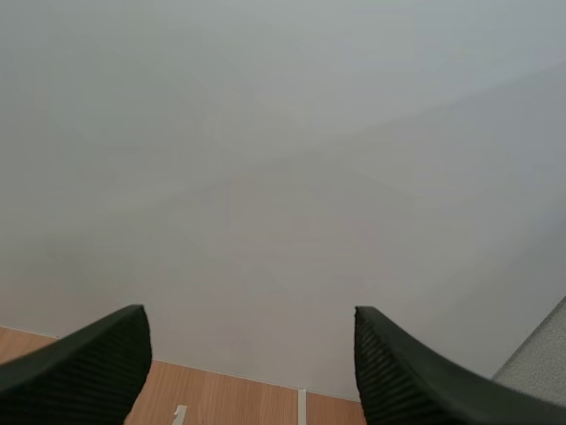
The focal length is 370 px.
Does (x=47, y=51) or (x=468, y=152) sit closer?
(x=47, y=51)

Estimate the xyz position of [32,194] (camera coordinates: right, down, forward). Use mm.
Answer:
(-264, -19, 394)

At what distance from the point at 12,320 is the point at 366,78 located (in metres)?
0.531

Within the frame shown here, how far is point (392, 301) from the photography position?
0.455 m

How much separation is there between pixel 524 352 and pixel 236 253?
41.5 cm

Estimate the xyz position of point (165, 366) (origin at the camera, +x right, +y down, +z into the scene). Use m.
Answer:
(-0.165, 0.216, 0.519)

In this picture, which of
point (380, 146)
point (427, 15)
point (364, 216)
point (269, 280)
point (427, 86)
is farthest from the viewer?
point (269, 280)

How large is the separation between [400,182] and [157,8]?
26.5cm

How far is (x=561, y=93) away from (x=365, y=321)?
0.343 meters

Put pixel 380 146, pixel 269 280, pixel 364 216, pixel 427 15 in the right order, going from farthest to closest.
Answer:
1. pixel 269 280
2. pixel 364 216
3. pixel 380 146
4. pixel 427 15

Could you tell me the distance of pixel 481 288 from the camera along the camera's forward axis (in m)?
0.442

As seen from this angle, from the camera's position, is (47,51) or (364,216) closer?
(47,51)

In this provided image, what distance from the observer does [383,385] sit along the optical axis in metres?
0.085

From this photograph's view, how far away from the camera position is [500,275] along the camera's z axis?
1.412ft

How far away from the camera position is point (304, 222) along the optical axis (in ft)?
1.309

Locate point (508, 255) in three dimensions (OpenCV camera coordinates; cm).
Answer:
(25.9, 4.9, 41.4)

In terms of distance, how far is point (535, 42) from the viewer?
0.302m

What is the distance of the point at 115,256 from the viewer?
43.2 cm

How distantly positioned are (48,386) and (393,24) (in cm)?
32.2

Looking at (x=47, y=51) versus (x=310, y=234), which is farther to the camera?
(x=310, y=234)

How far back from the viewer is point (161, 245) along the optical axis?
0.422 m

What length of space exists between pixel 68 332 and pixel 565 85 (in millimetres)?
633

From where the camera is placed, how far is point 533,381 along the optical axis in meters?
0.467
